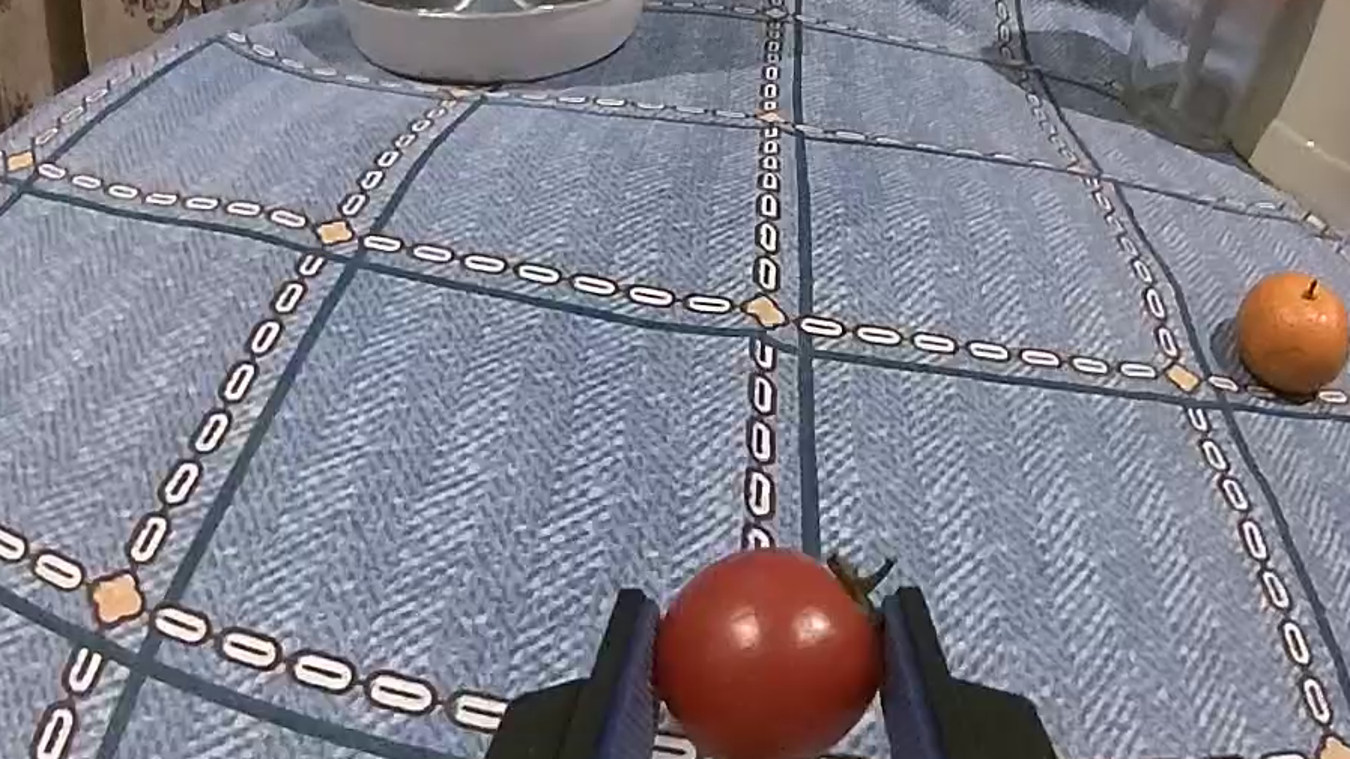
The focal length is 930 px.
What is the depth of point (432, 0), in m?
0.343
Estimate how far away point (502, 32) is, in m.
0.354
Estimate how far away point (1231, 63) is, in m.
0.422
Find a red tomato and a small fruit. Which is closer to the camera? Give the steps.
Red tomato: pixel (765, 651), depth ≈ 11.1 cm
Small fruit: pixel (1292, 319), depth ≈ 25.3 cm
Compare the depths: 11.1 < 25.3
Closer: red tomato
